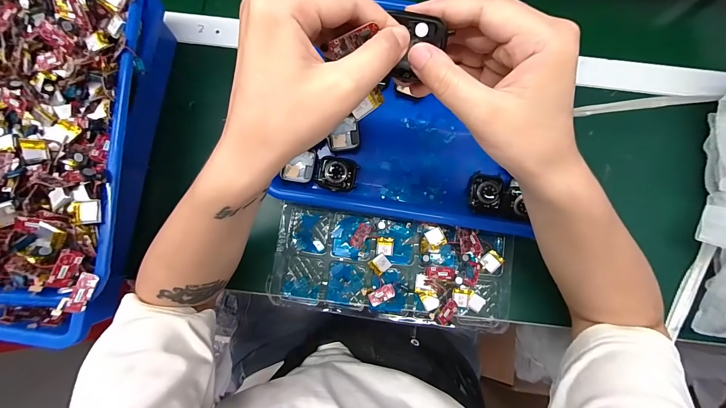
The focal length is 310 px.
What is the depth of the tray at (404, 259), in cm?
34.3
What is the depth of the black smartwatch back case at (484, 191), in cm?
33.8
